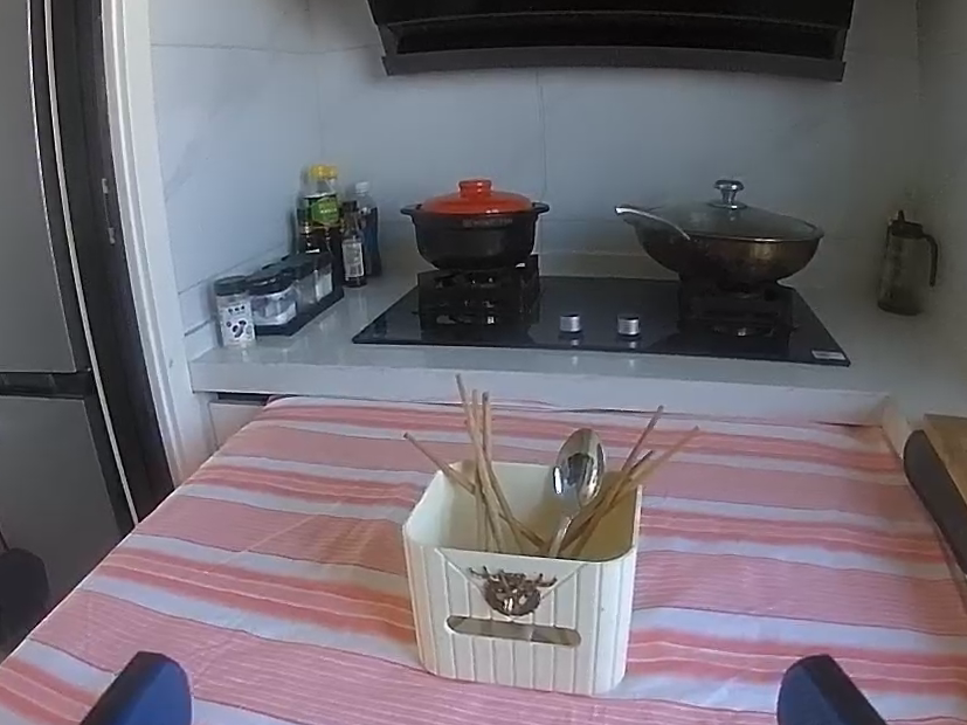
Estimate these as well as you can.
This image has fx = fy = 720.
(1) To look directly at the wok, should a person sharing the camera's viewpoint turn left or right?
Solution: right
(2) With x growing to the right, is centre_x minus the wok's x less than zero?
Solution: yes
